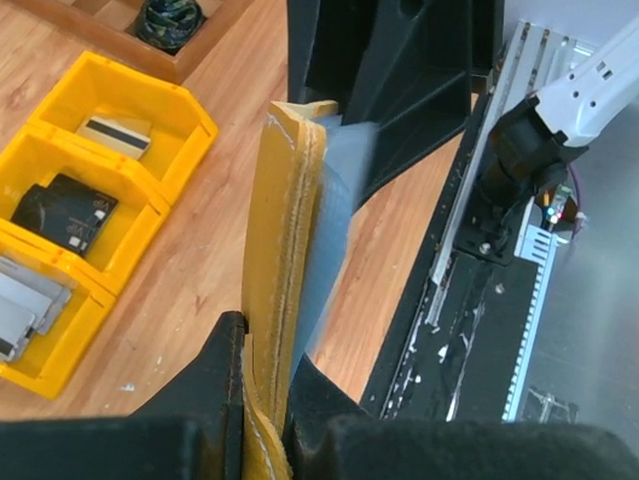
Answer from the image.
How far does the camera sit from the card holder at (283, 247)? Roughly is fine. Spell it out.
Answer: Eight centimetres.
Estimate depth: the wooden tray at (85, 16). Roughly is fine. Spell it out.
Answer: Sixty-seven centimetres.
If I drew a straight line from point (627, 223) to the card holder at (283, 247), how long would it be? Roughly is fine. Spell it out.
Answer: Seventy-four centimetres.
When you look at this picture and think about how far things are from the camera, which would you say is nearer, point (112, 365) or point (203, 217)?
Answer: Point (112, 365).
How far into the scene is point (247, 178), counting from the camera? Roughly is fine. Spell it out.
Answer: Sixty-five centimetres.
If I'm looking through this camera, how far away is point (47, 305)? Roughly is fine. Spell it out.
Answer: Fifty-three centimetres.
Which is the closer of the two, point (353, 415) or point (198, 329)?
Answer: Point (353, 415).
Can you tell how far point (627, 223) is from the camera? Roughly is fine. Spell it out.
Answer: Seventy centimetres.
